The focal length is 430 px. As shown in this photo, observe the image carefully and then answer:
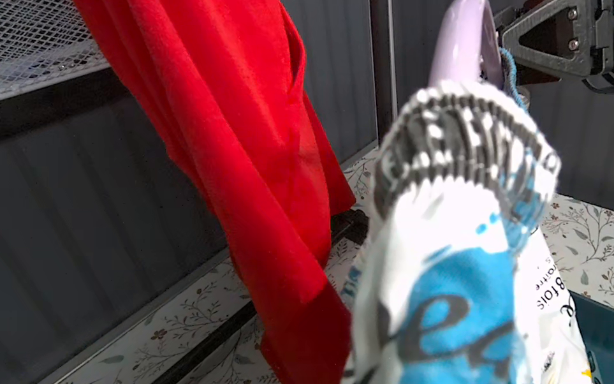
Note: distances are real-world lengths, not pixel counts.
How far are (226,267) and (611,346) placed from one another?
1.915 feet

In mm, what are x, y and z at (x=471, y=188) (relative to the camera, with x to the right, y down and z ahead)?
(34, -1, 83)

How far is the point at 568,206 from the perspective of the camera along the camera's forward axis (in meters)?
0.707

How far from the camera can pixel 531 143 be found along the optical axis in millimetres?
93

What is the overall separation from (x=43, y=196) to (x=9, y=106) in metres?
0.104

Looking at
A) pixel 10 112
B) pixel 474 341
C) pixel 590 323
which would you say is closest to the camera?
pixel 474 341

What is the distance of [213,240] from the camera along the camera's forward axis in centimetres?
80.3

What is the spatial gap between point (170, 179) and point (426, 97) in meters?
0.657

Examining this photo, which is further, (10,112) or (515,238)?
(10,112)

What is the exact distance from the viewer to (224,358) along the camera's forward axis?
609 millimetres

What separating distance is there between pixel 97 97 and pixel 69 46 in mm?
87

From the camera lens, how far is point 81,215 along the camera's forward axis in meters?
0.645

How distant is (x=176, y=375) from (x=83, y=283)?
0.187 metres

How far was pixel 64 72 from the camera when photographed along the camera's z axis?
46.3 cm

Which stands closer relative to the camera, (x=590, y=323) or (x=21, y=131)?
(x=590, y=323)

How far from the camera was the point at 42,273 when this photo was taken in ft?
2.082

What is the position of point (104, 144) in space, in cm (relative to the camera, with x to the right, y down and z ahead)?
(-24.4, -5.6, 63.8)

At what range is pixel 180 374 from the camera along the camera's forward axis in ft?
1.931

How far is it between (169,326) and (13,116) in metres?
0.301

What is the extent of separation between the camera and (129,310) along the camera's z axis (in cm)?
73.2

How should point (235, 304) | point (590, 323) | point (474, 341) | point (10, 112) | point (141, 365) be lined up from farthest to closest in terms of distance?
point (235, 304) → point (141, 365) → point (10, 112) → point (590, 323) → point (474, 341)

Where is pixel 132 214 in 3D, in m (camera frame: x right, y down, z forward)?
(-0.232, 0.031, 0.691)
